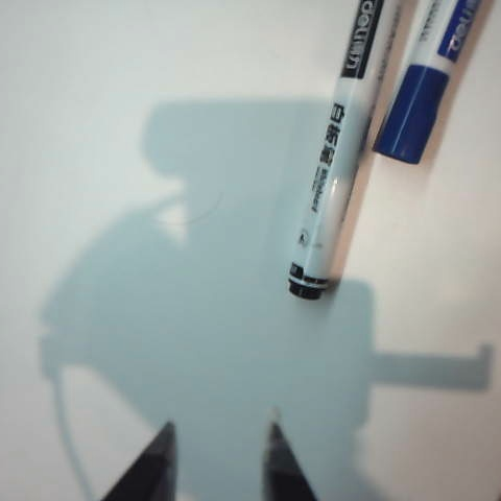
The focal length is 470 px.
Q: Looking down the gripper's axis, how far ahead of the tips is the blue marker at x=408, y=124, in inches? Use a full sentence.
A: The approach-axis offset between the TCP and the blue marker at x=408, y=124 is 3.9 inches.
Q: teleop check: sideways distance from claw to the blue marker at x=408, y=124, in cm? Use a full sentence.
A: The lateral offset of the blue marker at x=408, y=124 from the gripper fingertips is 5.6 centimeters right.
